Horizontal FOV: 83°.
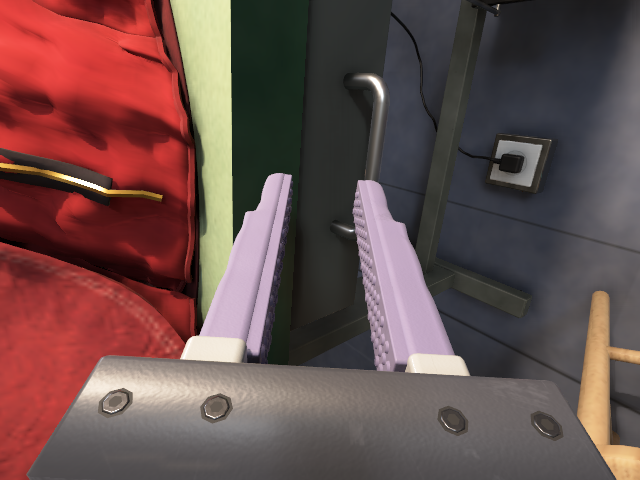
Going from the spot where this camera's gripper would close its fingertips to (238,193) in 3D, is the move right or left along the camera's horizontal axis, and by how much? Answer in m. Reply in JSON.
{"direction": "left", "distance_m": 0.046}

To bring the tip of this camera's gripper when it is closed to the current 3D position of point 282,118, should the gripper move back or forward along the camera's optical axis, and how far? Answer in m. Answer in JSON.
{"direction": "forward", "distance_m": 0.032}

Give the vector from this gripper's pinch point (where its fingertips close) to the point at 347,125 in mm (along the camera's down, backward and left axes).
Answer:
(-57, -80, -17)

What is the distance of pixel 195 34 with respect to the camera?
0.630 ft

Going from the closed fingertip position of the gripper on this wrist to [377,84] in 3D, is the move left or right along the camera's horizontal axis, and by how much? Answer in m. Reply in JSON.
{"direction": "right", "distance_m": 0.032}

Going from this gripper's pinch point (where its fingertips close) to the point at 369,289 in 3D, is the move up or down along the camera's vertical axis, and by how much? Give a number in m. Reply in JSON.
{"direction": "down", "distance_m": 0.037}

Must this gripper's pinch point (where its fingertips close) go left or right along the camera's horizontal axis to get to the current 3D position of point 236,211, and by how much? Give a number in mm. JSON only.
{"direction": "left", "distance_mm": 48}

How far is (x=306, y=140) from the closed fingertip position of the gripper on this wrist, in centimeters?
7.4

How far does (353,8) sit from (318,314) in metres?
0.215

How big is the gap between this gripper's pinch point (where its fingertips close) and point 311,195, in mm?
79

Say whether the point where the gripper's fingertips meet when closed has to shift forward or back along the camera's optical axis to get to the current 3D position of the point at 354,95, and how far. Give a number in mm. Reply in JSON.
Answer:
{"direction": "forward", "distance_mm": 75}

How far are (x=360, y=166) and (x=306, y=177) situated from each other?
5.2 centimetres

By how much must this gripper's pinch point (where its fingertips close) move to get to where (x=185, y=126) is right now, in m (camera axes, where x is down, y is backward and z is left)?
(-0.041, -0.032, 0.076)

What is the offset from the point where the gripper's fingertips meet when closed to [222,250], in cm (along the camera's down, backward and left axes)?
(2.8, -4.9, 6.0)

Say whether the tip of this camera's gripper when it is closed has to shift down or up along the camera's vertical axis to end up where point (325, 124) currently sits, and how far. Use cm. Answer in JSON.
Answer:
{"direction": "up", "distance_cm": 5.4}

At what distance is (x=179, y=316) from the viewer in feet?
0.816

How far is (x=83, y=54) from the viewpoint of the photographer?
0.186 m

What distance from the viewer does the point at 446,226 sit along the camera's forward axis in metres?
0.940

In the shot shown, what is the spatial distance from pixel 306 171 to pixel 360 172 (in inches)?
2.08

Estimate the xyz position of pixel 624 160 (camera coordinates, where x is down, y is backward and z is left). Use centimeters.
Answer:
(-14.4, -65.0, -55.0)
